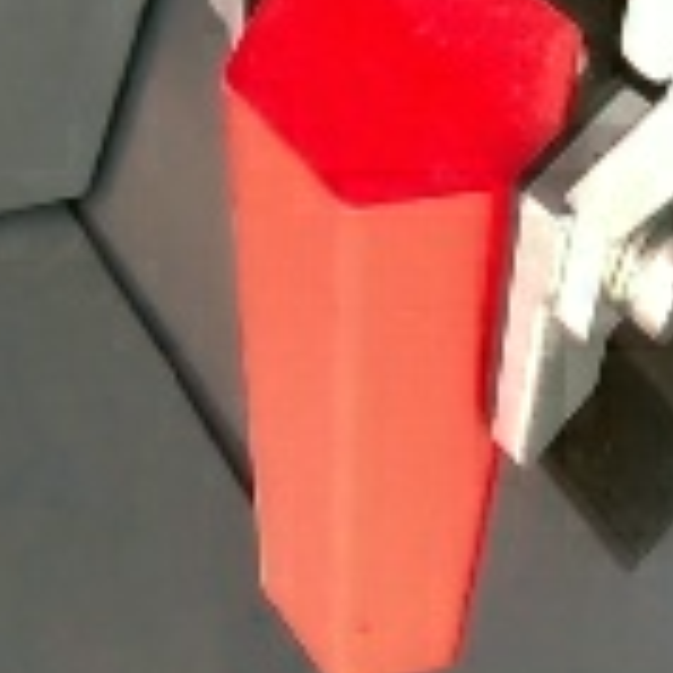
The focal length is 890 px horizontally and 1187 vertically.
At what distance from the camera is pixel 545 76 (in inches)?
4.82

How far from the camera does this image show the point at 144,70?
17.03 inches

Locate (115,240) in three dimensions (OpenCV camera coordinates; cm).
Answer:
(-11.0, -3.6, 45.3)

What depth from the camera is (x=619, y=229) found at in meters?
0.100

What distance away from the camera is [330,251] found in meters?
0.112

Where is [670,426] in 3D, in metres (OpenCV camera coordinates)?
(0.105, 0.021, 0.273)

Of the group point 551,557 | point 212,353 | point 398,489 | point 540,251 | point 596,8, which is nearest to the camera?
point 540,251

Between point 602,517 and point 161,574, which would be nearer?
point 602,517

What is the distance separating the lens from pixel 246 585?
37.7cm

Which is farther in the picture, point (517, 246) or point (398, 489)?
point (398, 489)

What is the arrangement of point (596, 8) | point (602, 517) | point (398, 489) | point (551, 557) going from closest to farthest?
point (398, 489) < point (602, 517) < point (596, 8) < point (551, 557)

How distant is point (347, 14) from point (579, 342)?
4.7 centimetres

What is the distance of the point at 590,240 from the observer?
10.2cm

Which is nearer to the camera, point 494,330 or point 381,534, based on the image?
point 494,330

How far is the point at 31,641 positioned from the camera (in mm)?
379

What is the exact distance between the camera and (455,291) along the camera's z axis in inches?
4.67

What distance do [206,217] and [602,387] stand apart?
0.203m

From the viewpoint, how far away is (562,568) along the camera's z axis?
0.309 m

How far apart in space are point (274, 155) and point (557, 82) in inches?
1.56

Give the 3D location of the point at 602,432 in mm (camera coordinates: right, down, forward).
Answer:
(83, 23, 273)

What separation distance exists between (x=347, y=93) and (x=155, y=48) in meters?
0.330

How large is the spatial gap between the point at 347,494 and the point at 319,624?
36 mm

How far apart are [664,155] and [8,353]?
15.57 inches
